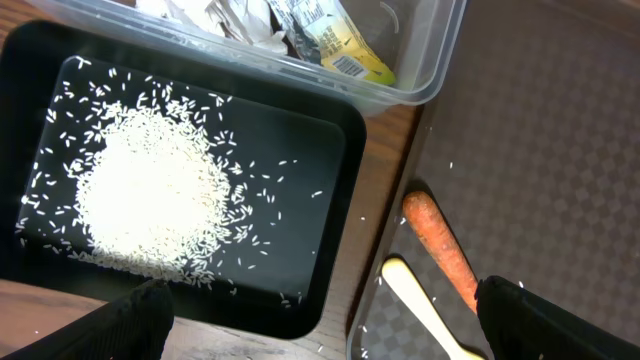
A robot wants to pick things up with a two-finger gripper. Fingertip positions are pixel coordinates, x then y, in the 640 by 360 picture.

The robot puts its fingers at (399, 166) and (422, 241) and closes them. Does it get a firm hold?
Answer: No

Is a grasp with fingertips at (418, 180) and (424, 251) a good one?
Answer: No

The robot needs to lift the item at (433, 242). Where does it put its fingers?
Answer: [[392, 236], [449, 195]]

